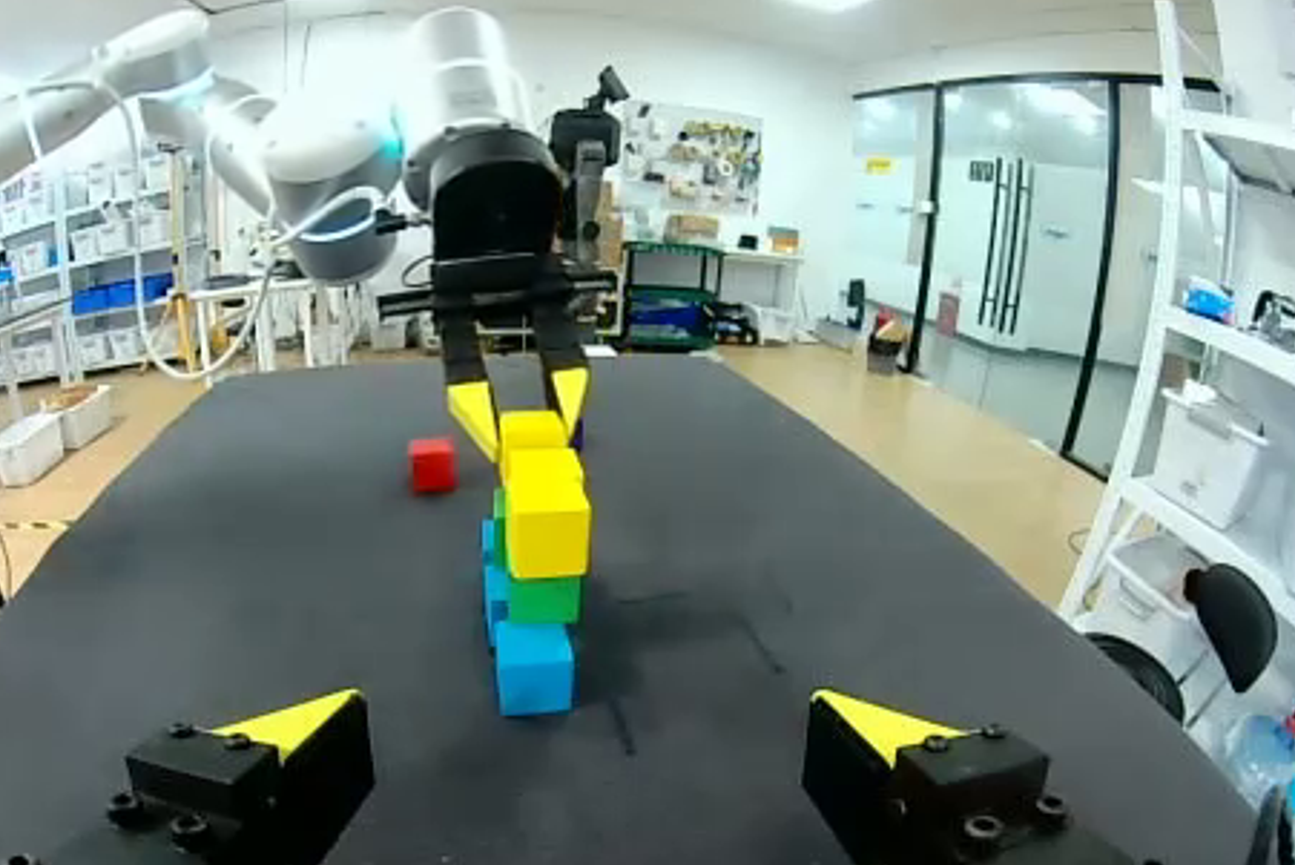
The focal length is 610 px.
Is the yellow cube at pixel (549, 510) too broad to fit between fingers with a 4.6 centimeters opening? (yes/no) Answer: No
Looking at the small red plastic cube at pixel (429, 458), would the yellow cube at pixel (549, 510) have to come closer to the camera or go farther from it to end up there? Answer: Farther
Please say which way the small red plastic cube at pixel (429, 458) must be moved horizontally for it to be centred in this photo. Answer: Right
